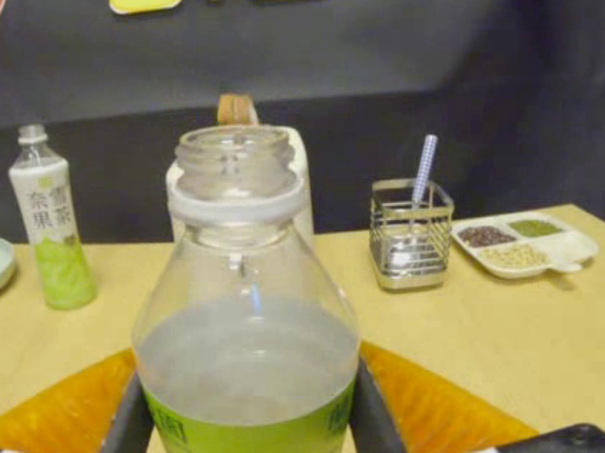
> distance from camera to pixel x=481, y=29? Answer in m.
0.600 m
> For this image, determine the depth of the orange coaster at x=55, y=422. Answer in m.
0.092 m
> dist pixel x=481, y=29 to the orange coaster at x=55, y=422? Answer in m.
0.723 m
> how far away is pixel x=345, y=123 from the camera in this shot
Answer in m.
0.635 m
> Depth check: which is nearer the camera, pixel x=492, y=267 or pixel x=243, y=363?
pixel x=243, y=363
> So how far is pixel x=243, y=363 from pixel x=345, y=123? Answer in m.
0.576 m
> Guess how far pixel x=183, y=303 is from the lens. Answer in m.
0.105 m
